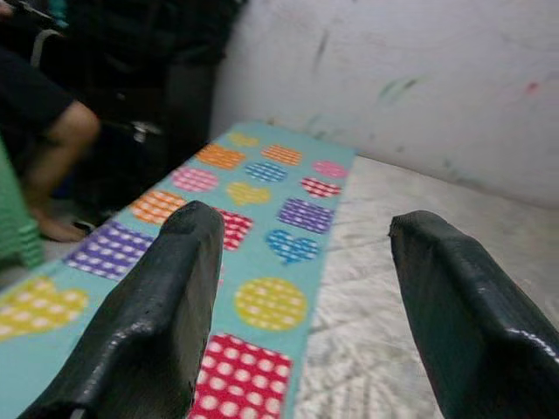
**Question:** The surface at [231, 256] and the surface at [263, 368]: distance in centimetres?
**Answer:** 25.1 cm

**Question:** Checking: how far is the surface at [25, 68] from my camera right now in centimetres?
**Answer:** 90.7 cm

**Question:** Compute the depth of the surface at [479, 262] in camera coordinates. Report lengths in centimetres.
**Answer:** 6.9 cm

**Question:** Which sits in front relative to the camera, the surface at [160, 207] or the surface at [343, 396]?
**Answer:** the surface at [343, 396]

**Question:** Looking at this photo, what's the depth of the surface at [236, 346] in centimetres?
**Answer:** 54.1 cm

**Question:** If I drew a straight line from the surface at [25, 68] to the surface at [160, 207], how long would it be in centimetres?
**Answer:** 52.2 cm

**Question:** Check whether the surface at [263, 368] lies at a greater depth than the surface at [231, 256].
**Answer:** no

